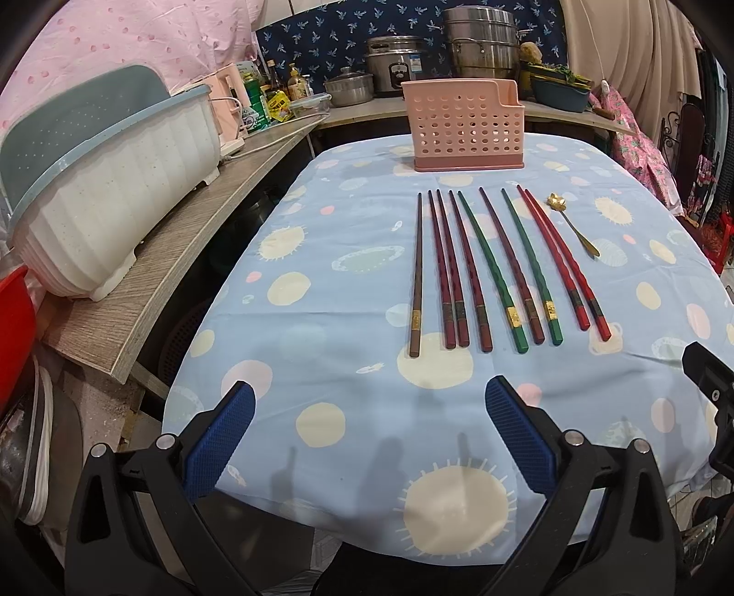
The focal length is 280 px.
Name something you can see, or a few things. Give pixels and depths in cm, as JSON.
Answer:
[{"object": "pink perforated utensil holder", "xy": [463, 133], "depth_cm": 35.4}, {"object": "gold spoon", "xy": [573, 224], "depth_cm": 26.4}, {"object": "wooden shelf", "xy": [183, 238], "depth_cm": 28.5}]

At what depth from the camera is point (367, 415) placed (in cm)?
17.7

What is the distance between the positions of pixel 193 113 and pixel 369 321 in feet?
1.420

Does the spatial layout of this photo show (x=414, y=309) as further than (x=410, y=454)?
Yes

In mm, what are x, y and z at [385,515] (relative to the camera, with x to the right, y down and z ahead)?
(10, 128, 129)

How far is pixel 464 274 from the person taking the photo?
0.247 metres

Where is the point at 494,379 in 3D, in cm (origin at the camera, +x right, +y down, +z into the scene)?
(5.3, 3.5, 10.6)

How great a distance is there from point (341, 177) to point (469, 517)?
48.0 centimetres

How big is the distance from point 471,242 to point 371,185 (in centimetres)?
19.8

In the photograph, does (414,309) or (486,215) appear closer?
(414,309)

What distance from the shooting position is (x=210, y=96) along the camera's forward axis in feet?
1.701

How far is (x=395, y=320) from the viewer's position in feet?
0.749

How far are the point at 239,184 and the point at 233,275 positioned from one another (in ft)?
0.495

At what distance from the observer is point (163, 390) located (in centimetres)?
26.0

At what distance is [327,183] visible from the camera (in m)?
0.443

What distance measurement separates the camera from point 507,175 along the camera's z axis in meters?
0.361

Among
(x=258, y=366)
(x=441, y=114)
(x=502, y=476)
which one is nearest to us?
(x=502, y=476)

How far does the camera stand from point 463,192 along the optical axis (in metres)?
0.344
